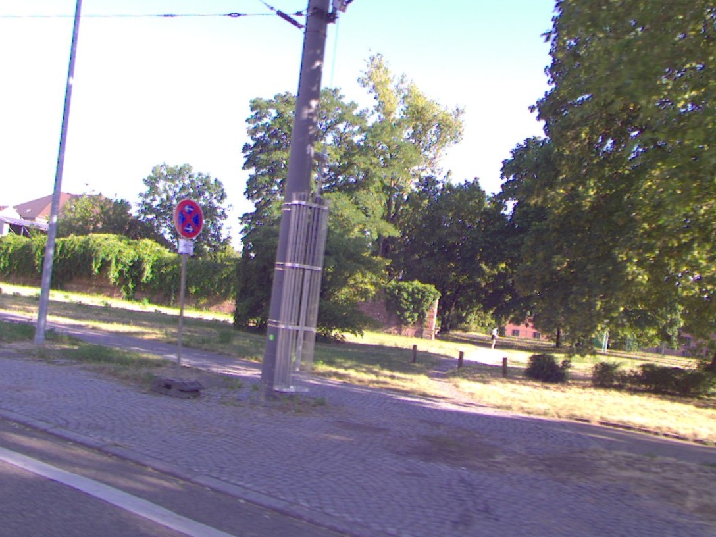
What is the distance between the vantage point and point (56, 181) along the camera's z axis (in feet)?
44.7

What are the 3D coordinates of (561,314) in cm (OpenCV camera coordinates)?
(506, 112, 1606)

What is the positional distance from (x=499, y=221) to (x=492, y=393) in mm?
40595

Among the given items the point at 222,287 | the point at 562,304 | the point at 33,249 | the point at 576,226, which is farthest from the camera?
the point at 33,249

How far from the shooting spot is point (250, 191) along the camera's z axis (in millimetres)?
48463

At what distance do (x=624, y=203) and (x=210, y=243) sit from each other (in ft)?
173

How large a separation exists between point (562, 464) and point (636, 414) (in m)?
4.86

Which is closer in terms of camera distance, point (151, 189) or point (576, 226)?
point (576, 226)

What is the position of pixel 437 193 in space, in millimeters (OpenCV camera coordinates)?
(6734, -6028, 55465)

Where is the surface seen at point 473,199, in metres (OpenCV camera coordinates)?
(9.55, -5.43, 54.14)

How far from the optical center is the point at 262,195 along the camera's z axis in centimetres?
4833

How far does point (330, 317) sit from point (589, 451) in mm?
17603

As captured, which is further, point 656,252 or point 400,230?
point 400,230

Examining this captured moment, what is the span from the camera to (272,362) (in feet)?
34.6

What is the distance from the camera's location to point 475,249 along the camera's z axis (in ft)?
165

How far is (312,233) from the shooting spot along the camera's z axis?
34.0 feet

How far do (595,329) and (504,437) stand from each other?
19.8 feet

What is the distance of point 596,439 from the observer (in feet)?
31.8

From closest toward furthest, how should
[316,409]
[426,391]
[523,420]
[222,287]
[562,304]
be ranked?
[316,409]
[523,420]
[426,391]
[562,304]
[222,287]

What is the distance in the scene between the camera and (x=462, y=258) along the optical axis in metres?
51.9

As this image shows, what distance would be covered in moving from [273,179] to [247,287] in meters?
20.9

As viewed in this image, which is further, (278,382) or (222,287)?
(222,287)

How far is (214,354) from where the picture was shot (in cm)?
1573
